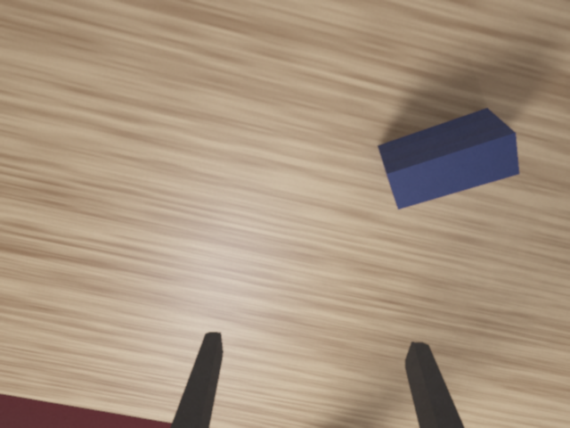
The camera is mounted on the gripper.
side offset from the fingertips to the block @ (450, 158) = 7.7 cm to the right
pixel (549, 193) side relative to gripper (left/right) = right
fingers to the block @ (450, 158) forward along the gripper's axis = 11.2 cm
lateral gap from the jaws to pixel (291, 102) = 1.2 cm to the left
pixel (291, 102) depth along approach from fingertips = 15.3 cm
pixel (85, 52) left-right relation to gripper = left
